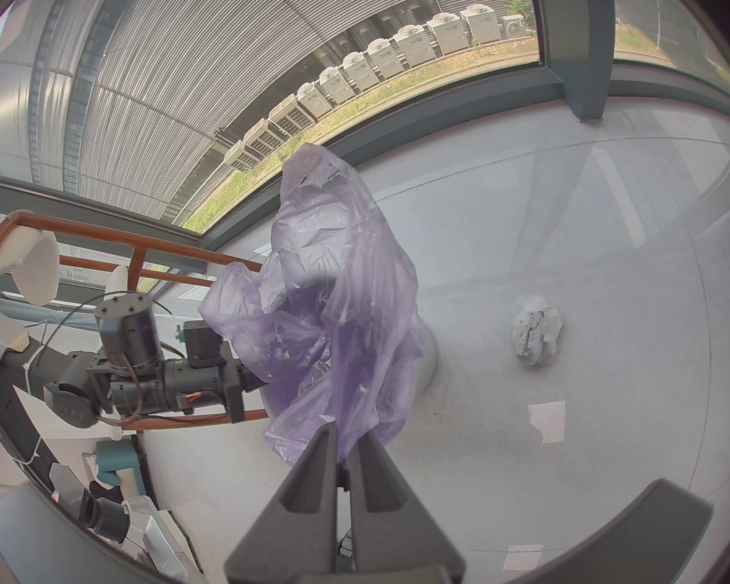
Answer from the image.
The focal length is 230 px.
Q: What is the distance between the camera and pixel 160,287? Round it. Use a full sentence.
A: Along the camera's viewing axis, pixel 160,287 is 1.27 m out.
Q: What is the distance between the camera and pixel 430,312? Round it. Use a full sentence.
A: Along the camera's viewing axis, pixel 430,312 is 0.42 m out.
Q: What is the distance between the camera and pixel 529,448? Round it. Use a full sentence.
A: Along the camera's viewing axis, pixel 529,448 is 0.28 m out.
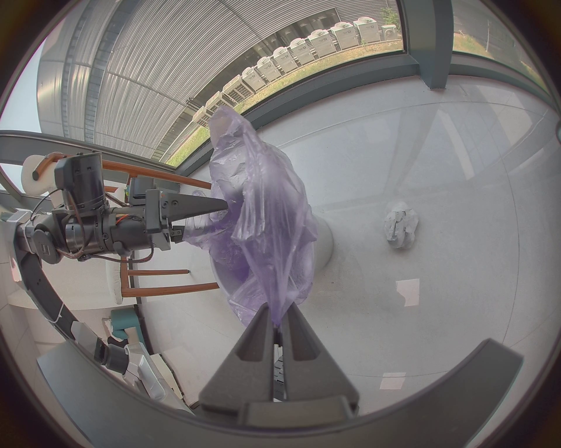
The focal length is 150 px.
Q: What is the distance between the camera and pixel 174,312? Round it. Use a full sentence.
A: Along the camera's viewing axis, pixel 174,312 is 0.93 m out.
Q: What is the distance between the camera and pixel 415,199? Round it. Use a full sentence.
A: Along the camera's viewing axis, pixel 415,199 is 0.28 m out.
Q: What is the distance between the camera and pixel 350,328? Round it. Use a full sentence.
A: Along the camera's viewing axis, pixel 350,328 is 0.33 m out.
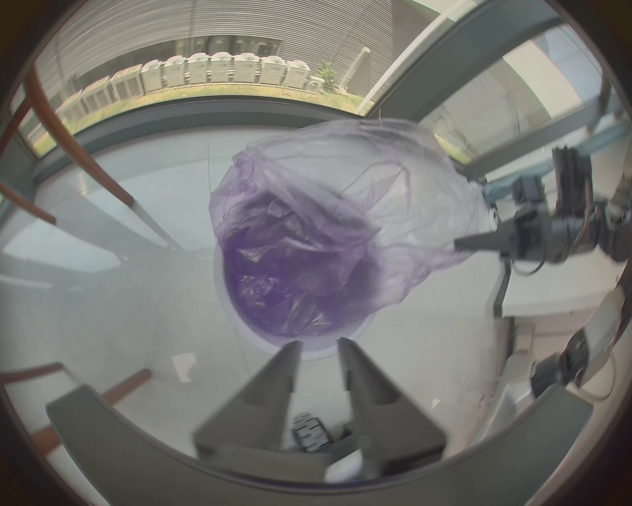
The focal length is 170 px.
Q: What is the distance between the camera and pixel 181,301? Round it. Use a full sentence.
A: Along the camera's viewing axis, pixel 181,301 is 0.31 m out.
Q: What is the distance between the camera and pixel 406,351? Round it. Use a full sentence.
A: Along the camera's viewing axis, pixel 406,351 is 0.54 m out.
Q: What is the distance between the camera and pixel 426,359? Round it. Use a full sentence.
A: Along the camera's viewing axis, pixel 426,359 is 0.58 m out.
